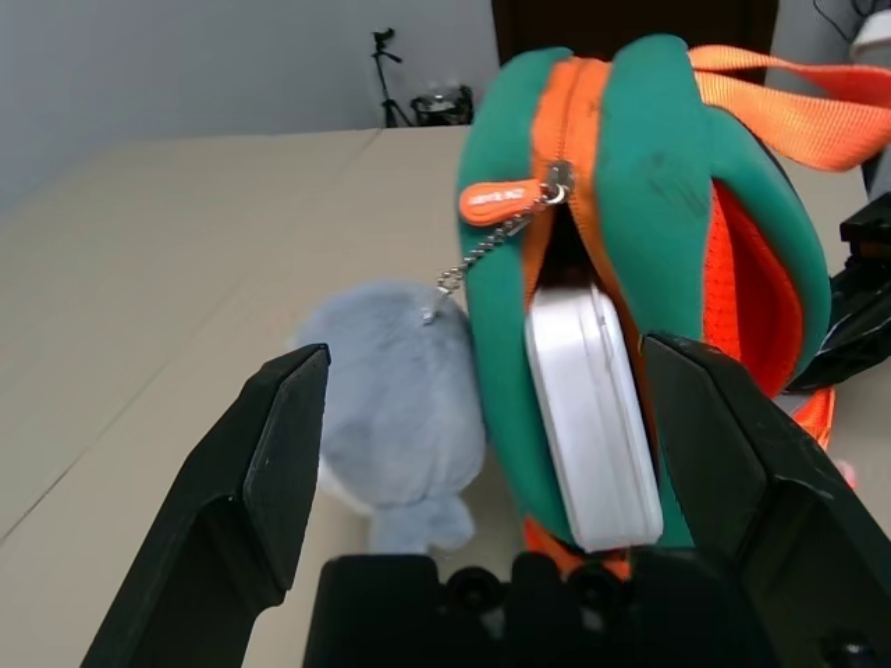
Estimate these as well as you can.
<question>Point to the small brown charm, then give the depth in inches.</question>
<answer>I can't see the small brown charm here.</answer>
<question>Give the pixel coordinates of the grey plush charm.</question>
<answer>(397, 405)</answer>
